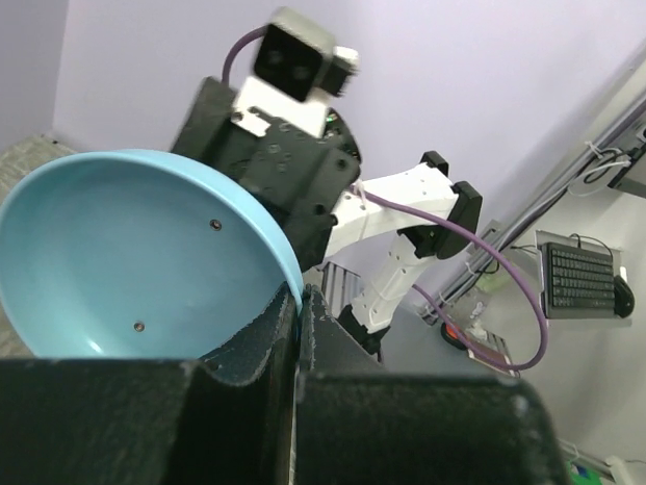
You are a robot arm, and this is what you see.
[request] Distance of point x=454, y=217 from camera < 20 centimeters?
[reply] no
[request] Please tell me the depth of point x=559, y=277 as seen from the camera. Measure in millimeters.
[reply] 802 millimeters
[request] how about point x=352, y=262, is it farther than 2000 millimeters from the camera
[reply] no
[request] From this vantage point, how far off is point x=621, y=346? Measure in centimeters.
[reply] 109.5 centimeters
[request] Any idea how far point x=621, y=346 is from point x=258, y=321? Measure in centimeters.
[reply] 131.4 centimeters
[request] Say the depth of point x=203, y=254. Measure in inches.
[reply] 6.1 inches
